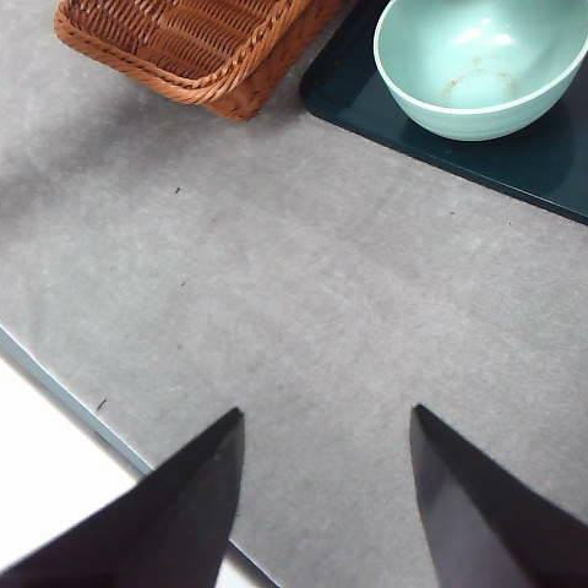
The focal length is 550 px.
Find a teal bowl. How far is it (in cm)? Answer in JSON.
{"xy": [474, 67], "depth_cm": 36.8}
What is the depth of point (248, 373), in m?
0.33
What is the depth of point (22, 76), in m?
0.51
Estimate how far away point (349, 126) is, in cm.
38.1
